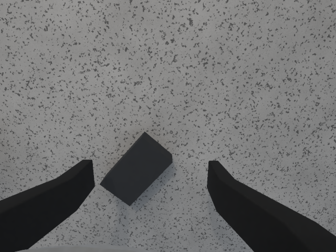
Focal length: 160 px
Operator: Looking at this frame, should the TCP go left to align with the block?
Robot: Yes.
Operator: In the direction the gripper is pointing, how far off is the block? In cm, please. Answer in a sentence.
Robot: Depth-wise, along the approach, the block lies in front of the fingers by 2.2 cm.
